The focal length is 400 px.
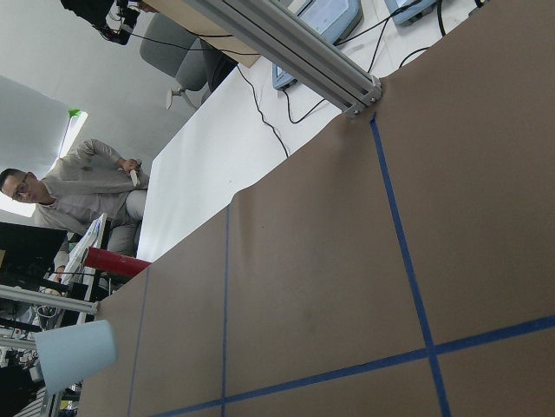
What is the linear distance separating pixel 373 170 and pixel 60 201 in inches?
94.28

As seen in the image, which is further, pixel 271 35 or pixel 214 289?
pixel 214 289

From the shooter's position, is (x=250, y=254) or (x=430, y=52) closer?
(x=430, y=52)

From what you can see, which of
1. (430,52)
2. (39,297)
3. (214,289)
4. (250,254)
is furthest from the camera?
(39,297)

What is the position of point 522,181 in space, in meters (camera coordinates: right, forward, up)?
(0.252, 0.413, 0.027)

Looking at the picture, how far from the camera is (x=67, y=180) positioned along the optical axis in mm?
2460

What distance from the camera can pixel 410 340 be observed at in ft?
1.483

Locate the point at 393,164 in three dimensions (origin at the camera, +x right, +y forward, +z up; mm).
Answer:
(159, 556, 59)

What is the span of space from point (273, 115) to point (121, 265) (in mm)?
689

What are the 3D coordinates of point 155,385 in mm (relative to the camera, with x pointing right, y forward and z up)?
(-272, 887, -394)

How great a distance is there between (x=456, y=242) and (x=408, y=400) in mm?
179

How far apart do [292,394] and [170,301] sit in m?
0.490

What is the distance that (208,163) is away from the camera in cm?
131.6

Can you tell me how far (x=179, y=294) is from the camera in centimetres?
93.9

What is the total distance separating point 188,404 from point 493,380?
22.74 inches

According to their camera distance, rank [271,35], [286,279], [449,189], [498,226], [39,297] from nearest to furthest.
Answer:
[498,226], [449,189], [271,35], [286,279], [39,297]

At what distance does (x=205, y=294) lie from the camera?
2.773ft

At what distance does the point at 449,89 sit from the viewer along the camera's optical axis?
1.718ft

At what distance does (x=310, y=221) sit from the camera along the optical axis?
0.656m

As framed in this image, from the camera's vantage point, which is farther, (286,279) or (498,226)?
(286,279)

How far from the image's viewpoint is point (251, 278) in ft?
2.398

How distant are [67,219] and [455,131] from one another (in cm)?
255.3

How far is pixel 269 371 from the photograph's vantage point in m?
0.617
